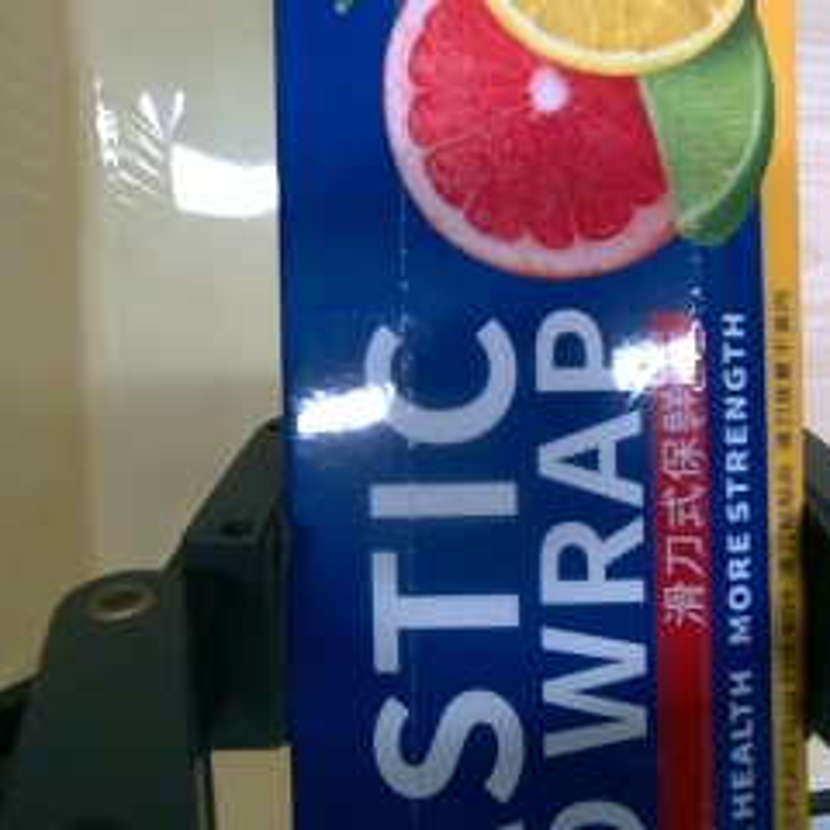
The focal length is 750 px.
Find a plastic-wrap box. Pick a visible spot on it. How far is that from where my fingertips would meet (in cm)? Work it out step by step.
Where the fingertips would meet: pixel (513, 465), depth ≈ 11.4 cm
Plastic-wrap box: pixel (544, 302), depth ≈ 7.9 cm
Forward = object depth − fingertip depth = 7.9 − 11.4 = -3.5 cm
Right of the fingertips ≈ 0.0 cm
Down from the fingertips ≈ -1.9 cm
Distance = √(forward² + right² + down²) = √((-3.5)² + 0.0² + (-1.9)²) = 4.0 cm
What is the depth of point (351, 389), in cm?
7.8
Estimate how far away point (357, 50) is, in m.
0.08
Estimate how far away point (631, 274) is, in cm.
7.9
